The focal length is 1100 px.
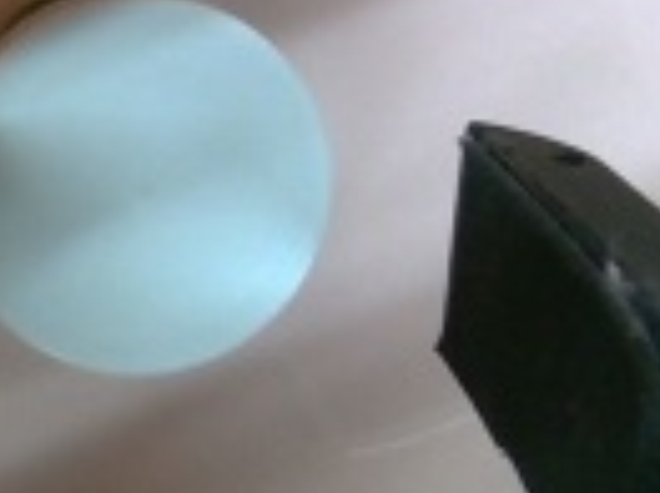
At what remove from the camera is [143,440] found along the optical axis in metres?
0.174

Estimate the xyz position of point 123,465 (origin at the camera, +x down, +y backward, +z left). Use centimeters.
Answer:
(3.5, -17.4, 3.3)

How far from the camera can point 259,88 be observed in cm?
11.1

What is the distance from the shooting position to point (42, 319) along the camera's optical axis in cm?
11.1

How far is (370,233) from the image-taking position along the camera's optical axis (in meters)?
0.175

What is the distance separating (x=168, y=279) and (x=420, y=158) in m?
0.071

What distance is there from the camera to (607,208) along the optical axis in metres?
0.093

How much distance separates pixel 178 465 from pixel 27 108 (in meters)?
0.096

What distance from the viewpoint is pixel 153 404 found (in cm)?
17.3

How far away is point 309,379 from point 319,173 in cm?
7.1

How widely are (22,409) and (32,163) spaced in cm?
7.4

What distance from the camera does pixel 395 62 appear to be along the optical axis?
170 millimetres

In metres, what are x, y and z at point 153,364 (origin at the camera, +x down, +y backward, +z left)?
(0.012, -0.115, 0.019)

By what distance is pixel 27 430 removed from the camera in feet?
0.552

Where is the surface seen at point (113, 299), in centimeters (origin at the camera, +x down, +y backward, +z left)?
(0.6, -11.2, 2.2)

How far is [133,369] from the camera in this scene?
0.115m
